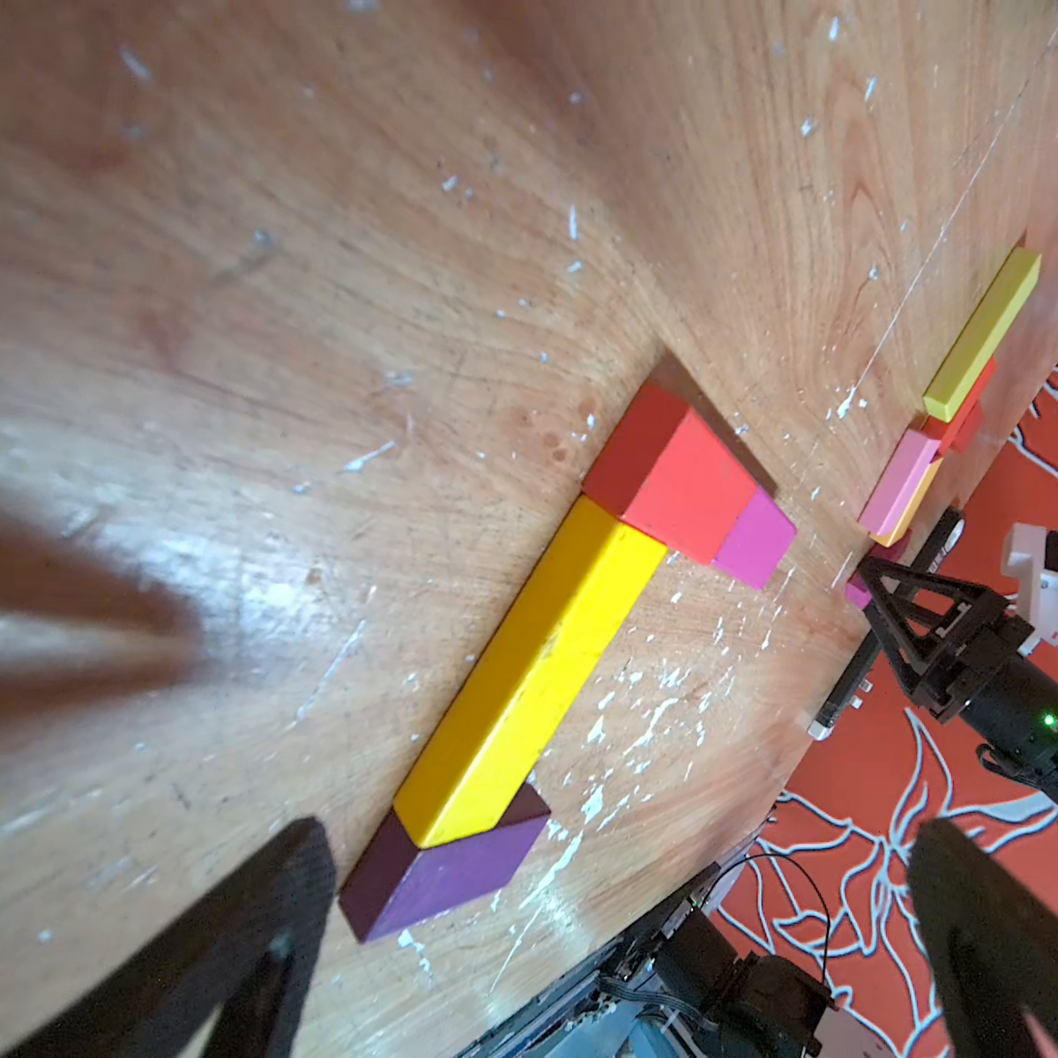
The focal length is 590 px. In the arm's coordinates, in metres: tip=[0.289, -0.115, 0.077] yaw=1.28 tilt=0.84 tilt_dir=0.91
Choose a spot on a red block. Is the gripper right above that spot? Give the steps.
Red block: at (669, 479)
Where the gripper would land: (413, 625)
Offset right in the image ≈ 0.064 m
Offset up in the image ≈ 0.009 m
Image right, in the arm's axes = (cos(yaw), sin(yaw)) = (cos(1.28), sin(1.28)) = (0.287, 0.958)
Image up, in the arm's axes = (-sin(yaw), cos(yaw)) = (-0.958, 0.287)
Move = offset right * image right + offset up * image up = 0.064 * (0.287, 0.958) + 0.009 * (-0.958, 0.287) = (0.010, 0.064) m
Target = tip + move = (0.289, -0.115) + (0.010, 0.064) = (0.299, -0.051) m
Length of the move = sqrt(0.010^2 + 0.064^2) = 0.065 m
Lined up (within 0.02 m)? 0.065 >= 0.02, so no
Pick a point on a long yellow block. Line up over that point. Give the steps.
Long yellow block: at (599, 563)
Where the gripper would land: (413, 625)
Offset right in the image ≈ 0.042 m
Offset up in the image ≈ -0.003 m
Image right, in the arm's axes = (cos(yaw), sin(yaw)) = (cos(1.28), sin(1.28)) = (0.287, 0.958)
Image up, in the arm's axes = (-sin(yaw), cos(yaw)) = (-0.958, 0.287)
Move = offset right * image right + offset up * image up = 0.042 * (0.287, 0.958) + (-0.003) * (-0.958, 0.287) = (0.015, 0.039) m
Target = tip + move = (0.289, -0.115) + (0.015, 0.039) = (0.304, -0.076) m
Length of the move = sqrt(0.015^2 + 0.039^2) = 0.042 m
Already lined up (within 0.02 m)? 0.042 >= 0.02, so no
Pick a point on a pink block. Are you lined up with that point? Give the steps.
Pink block: at (763, 534)
Where the gripper would land: (413, 625)
Offset right in the image ≈ 0.118 m
Offset up in the image ≈ -0.047 m, after correcting for the viewing angle (in raw pixels, the point is above the landing spot)
Image right, in the arm's axes = (cos(yaw), sin(yaw)) = (cos(1.28), sin(1.28)) = (0.287, 0.958)
Image up, in the arm's axes = (-sin(yaw), cos(yaw)) = (-0.958, 0.287)
Move = offset right * image right + offset up * image up = 0.118 * (0.287, 0.958) + (-0.047) * (-0.958, 0.287) = (0.079, 0.100) m
Target = tip + move = (0.289, -0.115) + (0.079, 0.100) = (0.368, -0.015) m
Length of the move = sqrt(0.079^2 + 0.100^2) = 0.127 m
Lined up (within 0.02 m)? 0.127 >= 0.02, so no
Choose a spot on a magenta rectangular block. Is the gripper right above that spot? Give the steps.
Magenta rectangular block: at (410, 883)
Where the gripper would land: (413, 625)
Offset right in the image ≈ -0.026 m
Offset up in the image ≈ -0.064 m
Image right, in the arm's axes = (cos(yaw), sin(yaw)) = (cos(1.28), sin(1.28)) = (0.287, 0.958)
Image up, in the arm's axes = (-sin(yaw), cos(yaw)) = (-0.958, 0.287)
Move = offset right * image right + offset up * image up = -0.026 * (0.287, 0.958) + (-0.064) * (-0.958, 0.287) = (0.054, -0.043) m
Target = tip + move = (0.289, -0.115) + (0.054, -0.043) = (0.343, -0.158) m
Length of the move = sqrt(0.054^2 + (-0.043)^2) = 0.069 m
Lined up (within 0.02 m)? 0.069 >= 0.02, so no
